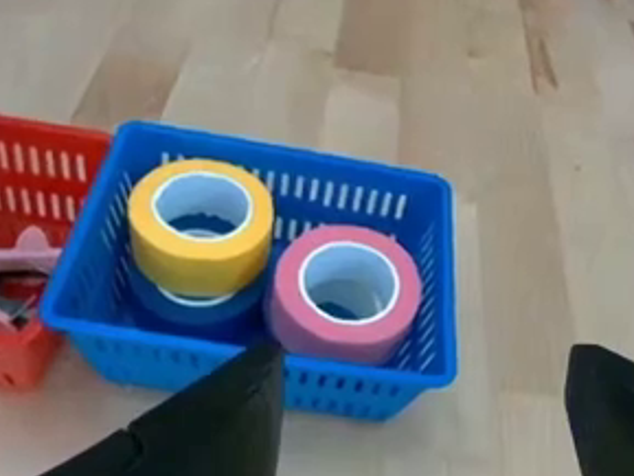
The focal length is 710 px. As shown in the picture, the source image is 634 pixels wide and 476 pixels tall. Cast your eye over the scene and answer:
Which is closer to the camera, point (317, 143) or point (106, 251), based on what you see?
point (106, 251)

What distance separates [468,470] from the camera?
0.974 ft

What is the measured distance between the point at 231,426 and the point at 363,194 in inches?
10.49

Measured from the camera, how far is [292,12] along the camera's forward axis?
51.6 centimetres

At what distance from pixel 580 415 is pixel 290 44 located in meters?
0.425

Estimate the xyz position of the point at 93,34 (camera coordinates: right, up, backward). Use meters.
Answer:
(-0.143, 0.131, -0.468)

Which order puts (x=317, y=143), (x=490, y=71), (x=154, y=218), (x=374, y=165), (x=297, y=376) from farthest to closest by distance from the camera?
(x=490, y=71)
(x=317, y=143)
(x=374, y=165)
(x=154, y=218)
(x=297, y=376)

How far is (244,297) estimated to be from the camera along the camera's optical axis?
1.011 ft

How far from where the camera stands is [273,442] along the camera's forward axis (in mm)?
96

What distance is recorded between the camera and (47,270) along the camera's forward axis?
31.7cm

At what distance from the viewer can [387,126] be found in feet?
1.456

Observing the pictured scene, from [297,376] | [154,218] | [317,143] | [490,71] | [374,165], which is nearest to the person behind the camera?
[297,376]

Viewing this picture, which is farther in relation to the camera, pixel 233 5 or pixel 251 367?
pixel 233 5

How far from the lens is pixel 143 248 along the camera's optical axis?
0.298 meters

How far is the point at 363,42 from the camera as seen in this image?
503 mm

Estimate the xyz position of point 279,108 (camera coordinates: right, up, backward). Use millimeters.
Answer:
(-22, 80, -442)

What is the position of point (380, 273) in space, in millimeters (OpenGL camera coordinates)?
(27, -15, -301)

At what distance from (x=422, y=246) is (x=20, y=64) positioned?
27.3cm

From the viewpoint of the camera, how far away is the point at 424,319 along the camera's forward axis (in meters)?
0.298

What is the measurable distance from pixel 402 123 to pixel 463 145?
4.1cm

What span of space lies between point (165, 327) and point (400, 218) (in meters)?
0.122

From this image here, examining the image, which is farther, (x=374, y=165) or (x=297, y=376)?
(x=374, y=165)

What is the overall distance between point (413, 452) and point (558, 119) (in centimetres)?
27.3
